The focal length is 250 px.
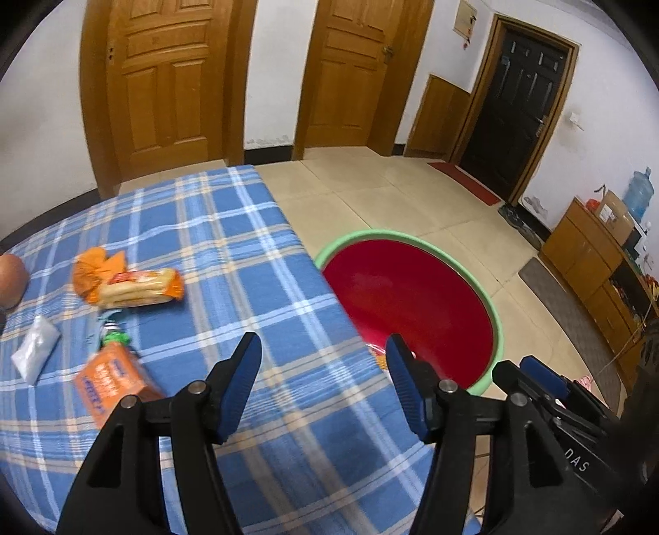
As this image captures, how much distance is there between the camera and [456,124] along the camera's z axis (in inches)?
82.32

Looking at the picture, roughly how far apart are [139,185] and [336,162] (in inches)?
54.50

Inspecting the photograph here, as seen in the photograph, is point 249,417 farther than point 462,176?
No

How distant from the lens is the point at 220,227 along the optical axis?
0.261m

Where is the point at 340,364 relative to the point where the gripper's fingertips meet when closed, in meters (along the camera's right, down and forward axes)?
(0.011, 0.036, 0.054)

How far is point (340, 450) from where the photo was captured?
0.140m

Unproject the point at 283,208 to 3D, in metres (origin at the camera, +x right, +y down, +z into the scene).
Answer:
(-0.219, -0.329, 1.249)

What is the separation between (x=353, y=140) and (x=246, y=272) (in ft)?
7.079

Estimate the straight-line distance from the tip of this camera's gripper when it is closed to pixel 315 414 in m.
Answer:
0.068

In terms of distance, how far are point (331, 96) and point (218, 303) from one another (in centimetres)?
195.3

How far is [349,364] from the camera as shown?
186 millimetres

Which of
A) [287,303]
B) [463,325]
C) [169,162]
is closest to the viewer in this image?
[287,303]

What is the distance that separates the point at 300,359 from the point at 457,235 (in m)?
1.485

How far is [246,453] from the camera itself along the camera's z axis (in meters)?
0.128

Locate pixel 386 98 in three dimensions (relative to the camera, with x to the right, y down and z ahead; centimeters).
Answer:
(50.9, -148.0, 174.2)

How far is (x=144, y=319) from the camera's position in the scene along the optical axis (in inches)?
6.85

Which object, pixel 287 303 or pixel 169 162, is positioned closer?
pixel 287 303

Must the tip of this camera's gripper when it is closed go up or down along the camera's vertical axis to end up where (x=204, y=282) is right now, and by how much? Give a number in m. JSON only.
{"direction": "up", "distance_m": 0.025}

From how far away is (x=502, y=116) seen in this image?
174.4 centimetres

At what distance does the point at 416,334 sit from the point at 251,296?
0.318m

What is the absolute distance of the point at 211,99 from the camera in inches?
46.95

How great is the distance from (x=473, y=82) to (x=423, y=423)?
3011 mm

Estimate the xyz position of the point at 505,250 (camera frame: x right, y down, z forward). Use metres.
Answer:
(1.220, -0.155, 1.412)

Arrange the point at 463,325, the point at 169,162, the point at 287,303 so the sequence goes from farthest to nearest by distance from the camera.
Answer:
the point at 169,162 > the point at 463,325 > the point at 287,303

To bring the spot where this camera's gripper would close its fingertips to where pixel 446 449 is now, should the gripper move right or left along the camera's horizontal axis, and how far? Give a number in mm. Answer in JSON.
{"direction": "right", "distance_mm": 31}

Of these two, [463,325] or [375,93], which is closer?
[463,325]

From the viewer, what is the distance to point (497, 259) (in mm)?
1312
